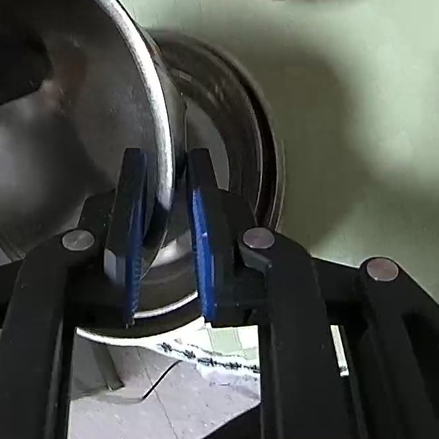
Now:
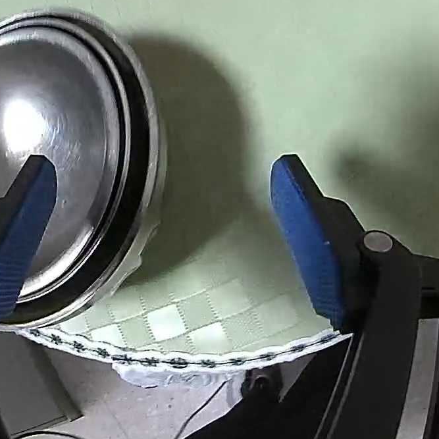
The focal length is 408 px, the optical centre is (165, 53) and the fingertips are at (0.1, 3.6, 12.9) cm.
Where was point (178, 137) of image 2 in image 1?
[293, 154]
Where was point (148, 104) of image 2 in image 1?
[270, 122]
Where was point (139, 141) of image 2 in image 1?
[269, 159]
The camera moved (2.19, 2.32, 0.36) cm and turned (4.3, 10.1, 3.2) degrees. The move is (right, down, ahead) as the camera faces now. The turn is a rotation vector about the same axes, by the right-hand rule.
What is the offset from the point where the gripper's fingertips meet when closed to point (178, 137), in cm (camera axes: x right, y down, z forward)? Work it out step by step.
Same point in image 1: (293, 154)
Lens distortion: too large to triangulate
Estimated depth: about 19.1 cm
Right of the camera = (x - centre x) * depth / focal length = (178 - 165) * 19.1 / 408 = 0.6 cm
Down from the camera = (y - centre y) * depth / focal length = (137 - 53) * 19.1 / 408 = 3.9 cm
Offset = (right, down, depth) - fingertips = (0.6, 3.9, 19.1) - (0.1, 3.6, 12.9) = (0.5, 0.3, 6.2) cm
Between the fingers? no
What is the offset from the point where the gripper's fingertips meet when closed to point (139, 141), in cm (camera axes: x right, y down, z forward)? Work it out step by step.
Same point in image 1: (269, 159)
Lens distortion: small
Corrected for the turn = (269, 159) rotated by (-4.3, -10.1, -3.2) degrees = (203, 185)
Parallax in x = 203 - 139 = 64 px
Pixels from centre = 203 - 165 = 38 px
Depth = (focal length * move right - pixels from centre * move ahead) / parallax = (408 * 2.19 - 38 * 0.36) / 64 = (893.52 - 13.68) / 64 = 879.84 / 64 = 13.7 cm
Right of the camera = (x - centre x) * depth / focal length = (139 - 165) * 13.7 / 408 = -0.9 cm
Down from the camera = (y - centre y) * depth / focal length = (141 - 53) * 13.7 / 408 = 3.0 cm
Offset = (right, down, depth) - fingertips = (-0.9, 3.0, 13.7) - (0.1, 3.6, 12.9) = (-1.0, -0.6, 0.8) cm
Between the fingers? maybe
